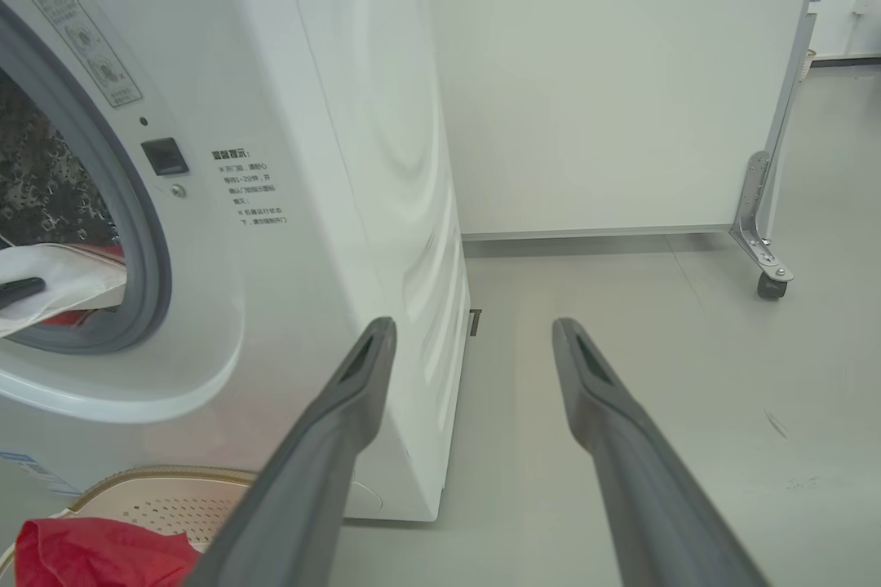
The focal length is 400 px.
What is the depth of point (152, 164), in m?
0.245
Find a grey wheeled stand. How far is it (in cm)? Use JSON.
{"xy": [775, 278], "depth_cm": 72.8}
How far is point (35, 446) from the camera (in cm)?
47.6
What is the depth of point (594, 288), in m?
0.874
